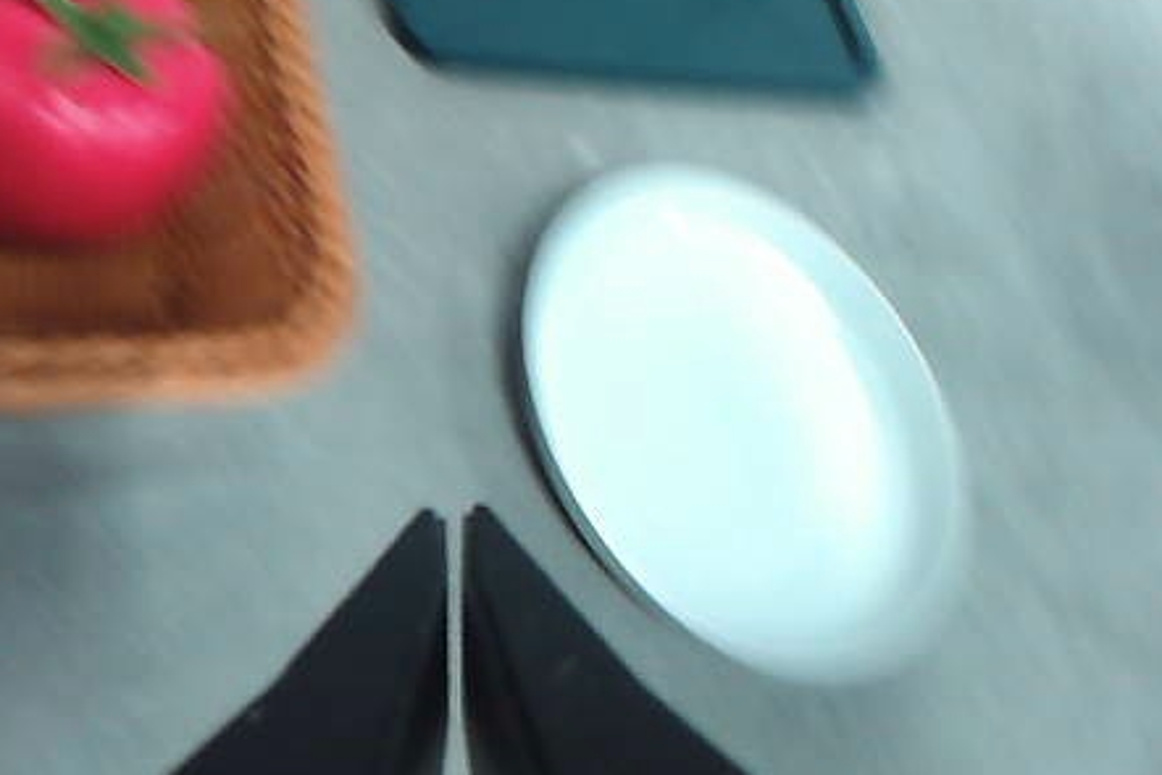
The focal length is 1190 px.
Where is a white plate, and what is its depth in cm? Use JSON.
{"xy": [747, 440], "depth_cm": 43.1}
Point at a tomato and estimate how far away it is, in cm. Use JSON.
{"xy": [59, 98], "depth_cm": 28.1}
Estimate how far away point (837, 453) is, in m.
0.448
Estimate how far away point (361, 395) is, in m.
0.370
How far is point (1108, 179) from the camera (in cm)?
64.4
